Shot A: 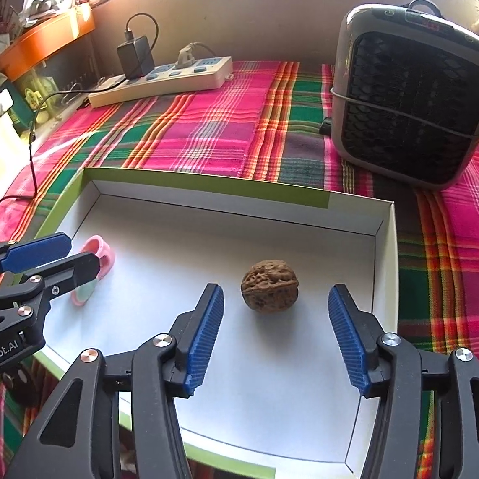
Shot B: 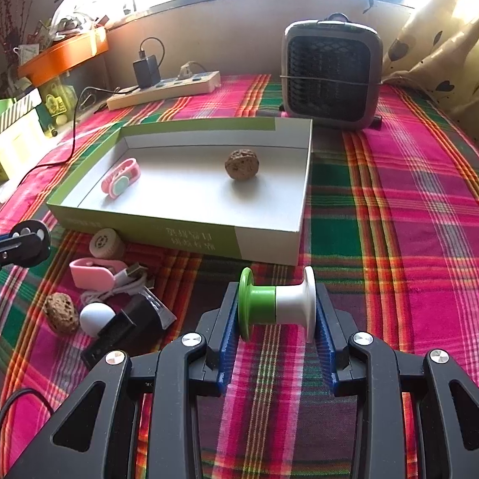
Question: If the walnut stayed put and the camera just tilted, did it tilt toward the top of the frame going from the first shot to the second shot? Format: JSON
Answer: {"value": "no"}

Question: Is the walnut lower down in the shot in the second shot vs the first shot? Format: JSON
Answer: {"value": "no"}

